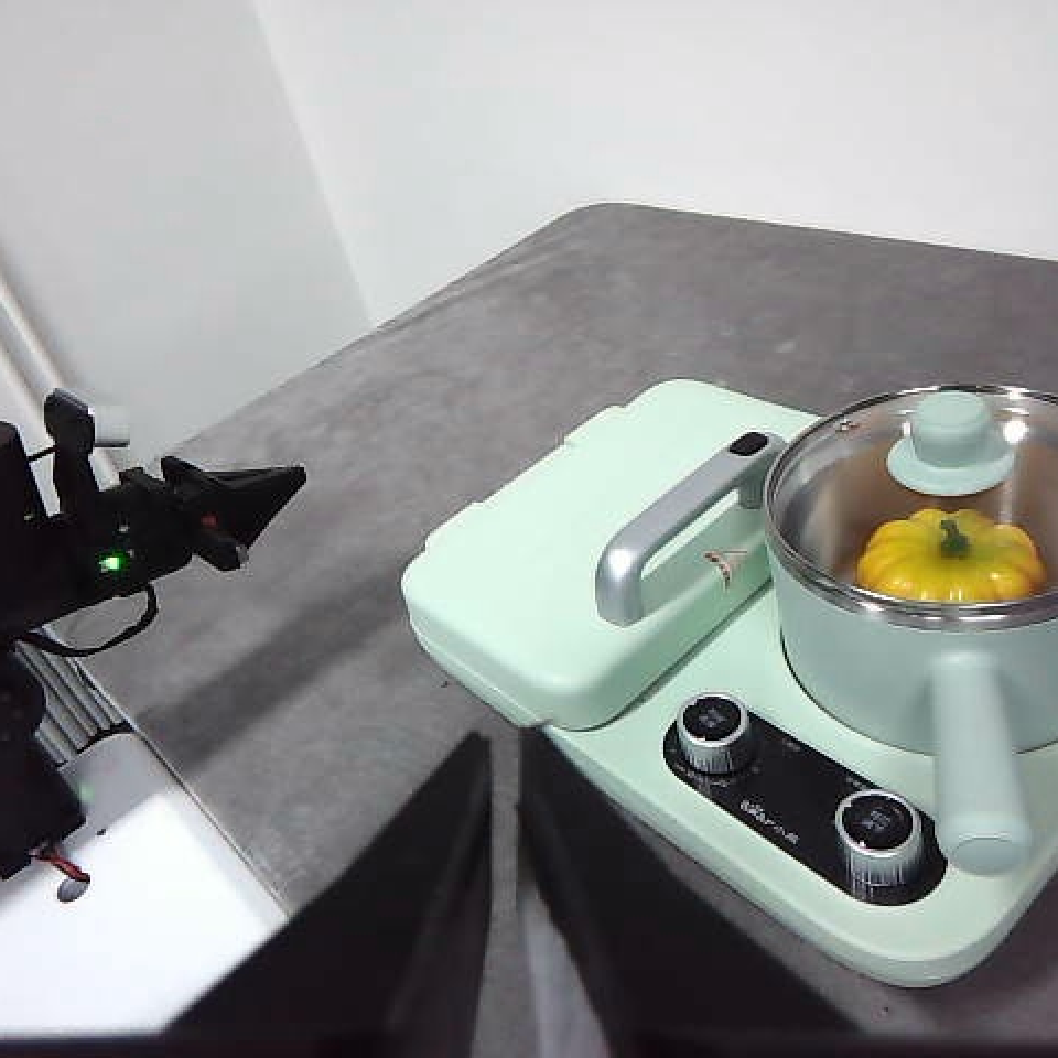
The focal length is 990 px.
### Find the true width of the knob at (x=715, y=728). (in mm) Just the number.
32

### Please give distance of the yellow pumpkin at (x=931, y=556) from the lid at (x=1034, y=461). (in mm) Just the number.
62

